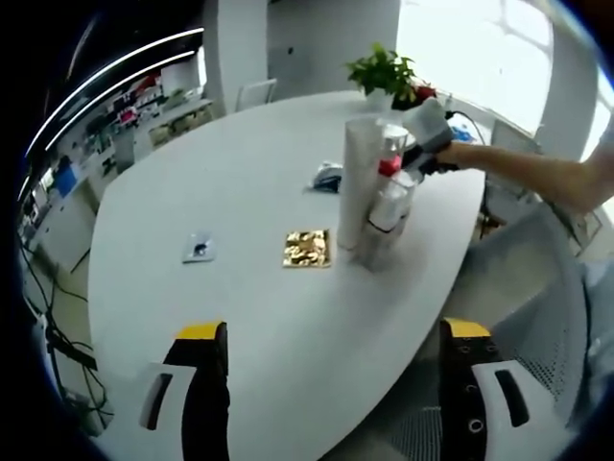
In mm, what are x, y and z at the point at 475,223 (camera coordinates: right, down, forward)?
(299, -27, 331)

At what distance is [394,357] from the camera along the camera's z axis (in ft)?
0.611

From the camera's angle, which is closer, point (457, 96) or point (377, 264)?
point (377, 264)

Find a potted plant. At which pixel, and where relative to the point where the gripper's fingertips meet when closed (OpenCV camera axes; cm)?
(384, 72), offset (26.9, -81.5, 56.7)

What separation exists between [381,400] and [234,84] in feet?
9.432

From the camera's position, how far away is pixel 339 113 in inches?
30.35

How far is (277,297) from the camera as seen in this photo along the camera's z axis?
23.5 centimetres

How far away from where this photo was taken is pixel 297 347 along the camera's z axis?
0.196 metres

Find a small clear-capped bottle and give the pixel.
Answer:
(382, 219)

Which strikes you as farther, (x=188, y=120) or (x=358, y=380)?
(x=188, y=120)

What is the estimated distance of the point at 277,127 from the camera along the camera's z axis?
63.4 centimetres

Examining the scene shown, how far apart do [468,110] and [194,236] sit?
2.271 metres

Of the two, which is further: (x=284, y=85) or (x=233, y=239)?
(x=284, y=85)

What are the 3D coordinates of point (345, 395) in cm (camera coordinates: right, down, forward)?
(1.9, 16.1, 16.1)

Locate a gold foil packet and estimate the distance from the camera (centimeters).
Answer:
(307, 248), 28.5 centimeters

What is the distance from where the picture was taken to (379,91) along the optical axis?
2.450 ft

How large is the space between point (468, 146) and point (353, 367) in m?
0.338

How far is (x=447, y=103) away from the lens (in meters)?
1.121

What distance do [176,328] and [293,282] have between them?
177 mm

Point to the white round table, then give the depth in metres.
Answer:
[240, 154], 0.493 metres

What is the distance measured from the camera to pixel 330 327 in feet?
0.696

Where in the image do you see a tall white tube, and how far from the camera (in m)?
(352, 182), 0.172 m

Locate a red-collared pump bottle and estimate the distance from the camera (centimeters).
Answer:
(389, 165), 20.0 centimeters
